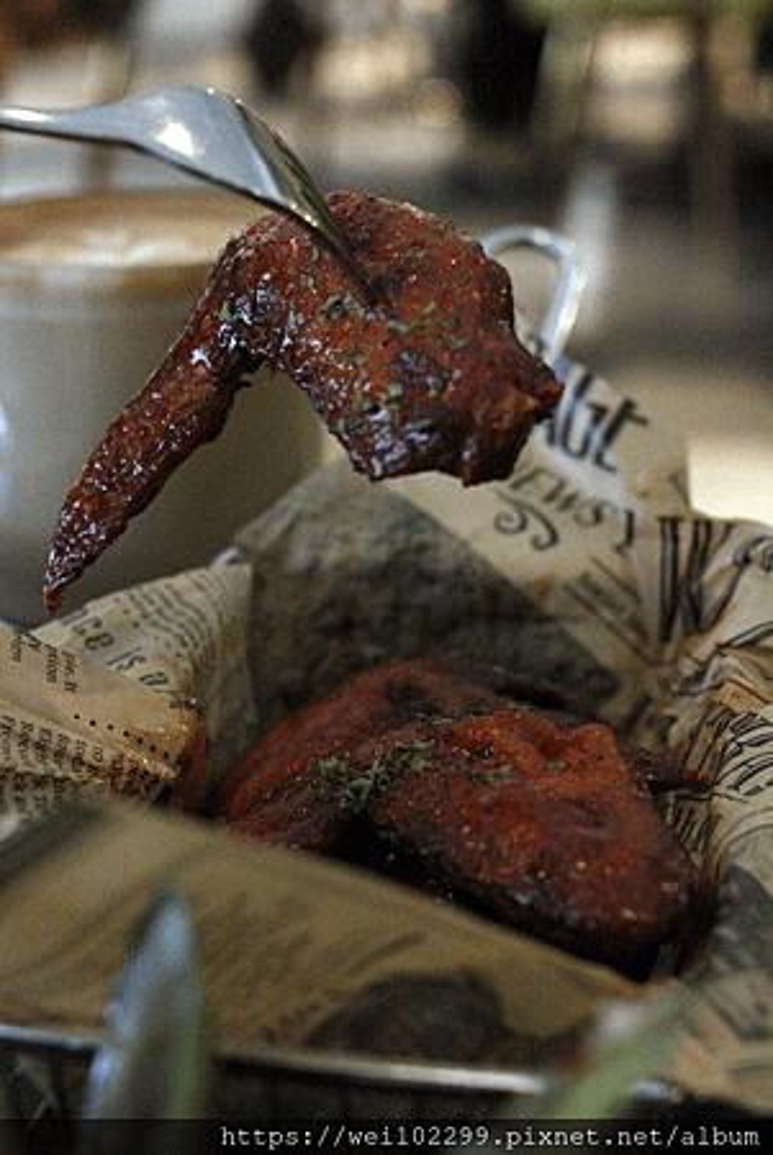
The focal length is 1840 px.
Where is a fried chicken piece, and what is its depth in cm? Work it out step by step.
Pixel: (337, 352)
Endpoints: (65, 501), (512, 301)
Size in the image = √((512 − 65)² + (501 − 301)²) = 490 px
True size ≈ 9.8 cm
Distance from the camera = focal length × true size ÷ size in the image = 1840 × 9.8 ÷ 490 = 36.8 cm
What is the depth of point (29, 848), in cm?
31.5
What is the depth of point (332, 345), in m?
0.37
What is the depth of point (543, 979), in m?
0.32
